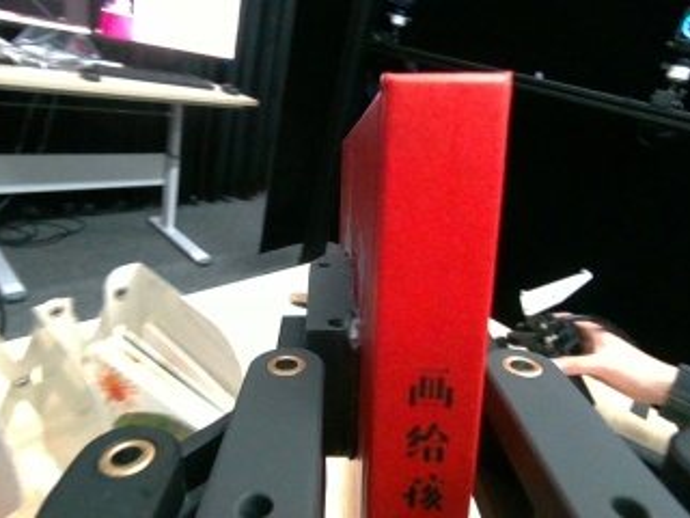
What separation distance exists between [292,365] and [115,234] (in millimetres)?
2419

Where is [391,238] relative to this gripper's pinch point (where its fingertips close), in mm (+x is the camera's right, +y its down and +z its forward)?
(-1, -10, -59)

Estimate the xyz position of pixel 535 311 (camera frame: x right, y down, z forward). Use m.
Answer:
(0.238, 0.066, 0.588)

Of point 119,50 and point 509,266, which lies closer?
point 509,266

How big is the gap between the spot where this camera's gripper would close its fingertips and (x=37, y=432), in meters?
0.389

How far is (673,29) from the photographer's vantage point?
47.14 inches

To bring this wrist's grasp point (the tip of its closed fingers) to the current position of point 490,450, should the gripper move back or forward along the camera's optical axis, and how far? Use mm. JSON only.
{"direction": "back", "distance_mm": 43}

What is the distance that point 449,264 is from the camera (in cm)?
5.6

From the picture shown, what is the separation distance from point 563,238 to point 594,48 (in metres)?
0.549

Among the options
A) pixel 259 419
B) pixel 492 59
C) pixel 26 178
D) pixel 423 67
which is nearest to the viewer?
pixel 259 419

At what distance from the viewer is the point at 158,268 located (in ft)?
6.618

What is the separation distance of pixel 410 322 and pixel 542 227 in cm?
158.6

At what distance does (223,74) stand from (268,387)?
2.717 meters

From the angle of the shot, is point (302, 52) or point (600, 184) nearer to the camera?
point (600, 184)

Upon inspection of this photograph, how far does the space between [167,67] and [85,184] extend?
669 mm

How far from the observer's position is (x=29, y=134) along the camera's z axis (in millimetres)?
1921

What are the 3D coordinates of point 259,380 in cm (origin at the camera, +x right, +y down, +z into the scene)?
(-1.3, 1.8, 6.9)

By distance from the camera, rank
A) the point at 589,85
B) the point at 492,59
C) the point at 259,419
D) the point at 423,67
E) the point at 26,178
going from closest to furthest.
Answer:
the point at 259,419
the point at 589,85
the point at 492,59
the point at 423,67
the point at 26,178

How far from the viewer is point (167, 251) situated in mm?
2171

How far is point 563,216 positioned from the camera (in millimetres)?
1460

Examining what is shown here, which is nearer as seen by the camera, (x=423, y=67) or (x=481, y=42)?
(x=481, y=42)

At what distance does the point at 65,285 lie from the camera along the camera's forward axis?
1757 millimetres

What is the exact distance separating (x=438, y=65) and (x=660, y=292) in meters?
0.984

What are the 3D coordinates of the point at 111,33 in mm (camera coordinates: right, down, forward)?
(-914, -880, 1794)

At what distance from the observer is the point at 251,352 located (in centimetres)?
56.2

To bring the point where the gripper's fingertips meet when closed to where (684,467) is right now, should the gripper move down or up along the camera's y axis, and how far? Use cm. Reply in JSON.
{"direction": "down", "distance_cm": 1.7}

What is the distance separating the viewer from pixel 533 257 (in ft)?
5.085
